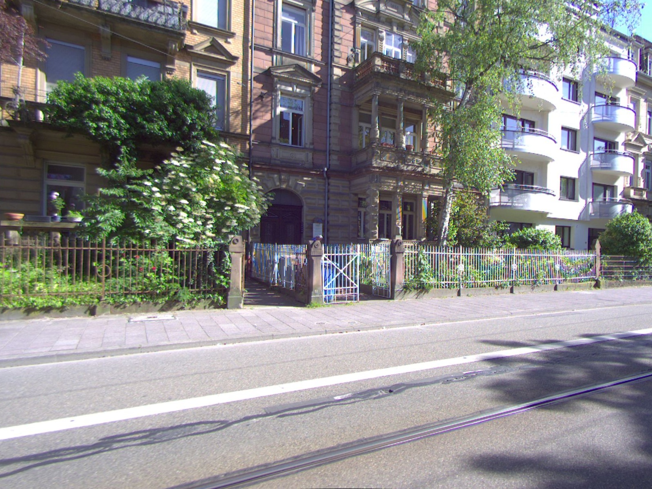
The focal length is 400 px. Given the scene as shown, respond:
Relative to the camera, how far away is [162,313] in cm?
780

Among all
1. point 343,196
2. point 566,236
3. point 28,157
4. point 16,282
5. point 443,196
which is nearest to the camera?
point 16,282

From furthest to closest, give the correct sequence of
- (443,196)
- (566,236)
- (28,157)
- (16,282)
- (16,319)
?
(566,236) > (443,196) > (28,157) > (16,282) > (16,319)

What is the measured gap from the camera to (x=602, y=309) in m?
9.85

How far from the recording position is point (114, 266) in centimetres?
1010

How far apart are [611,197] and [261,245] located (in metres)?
22.6

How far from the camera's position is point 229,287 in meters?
9.04

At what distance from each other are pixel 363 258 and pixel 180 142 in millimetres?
6857

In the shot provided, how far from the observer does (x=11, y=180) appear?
1233 centimetres

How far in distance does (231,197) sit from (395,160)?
757cm

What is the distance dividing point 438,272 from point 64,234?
11500 mm

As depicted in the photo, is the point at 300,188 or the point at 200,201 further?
the point at 300,188

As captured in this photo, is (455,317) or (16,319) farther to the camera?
(455,317)

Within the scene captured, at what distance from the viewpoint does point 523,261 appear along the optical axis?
13.9 metres

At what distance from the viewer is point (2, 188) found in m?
12.2

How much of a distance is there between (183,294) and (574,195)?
79.8 ft

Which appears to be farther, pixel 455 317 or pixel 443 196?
pixel 443 196

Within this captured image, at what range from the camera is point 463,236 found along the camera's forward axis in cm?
1724

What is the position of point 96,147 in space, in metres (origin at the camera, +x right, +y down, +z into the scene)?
(-6.59, -2.67, 11.97)

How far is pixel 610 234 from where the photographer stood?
17.6 metres

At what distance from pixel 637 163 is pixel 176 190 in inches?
1255

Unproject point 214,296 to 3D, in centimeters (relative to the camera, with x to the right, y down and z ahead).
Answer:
(-243, 109, 899)

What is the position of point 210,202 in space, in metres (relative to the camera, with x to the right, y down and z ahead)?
(-3.41, -1.18, 12.08)
